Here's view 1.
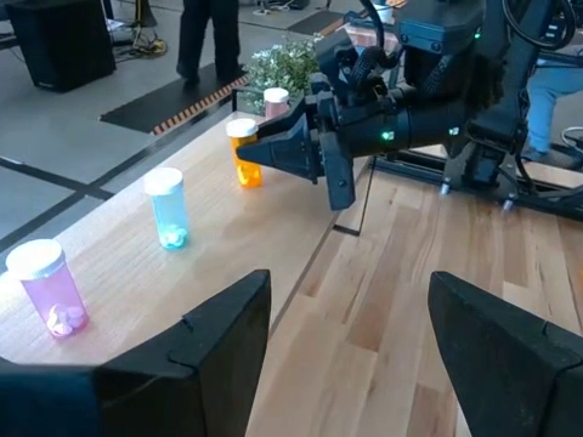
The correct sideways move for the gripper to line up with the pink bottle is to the left.
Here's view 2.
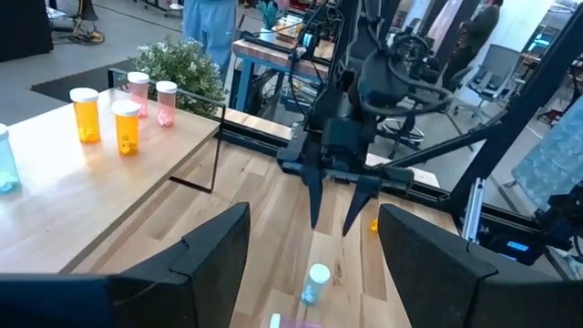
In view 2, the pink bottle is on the left.
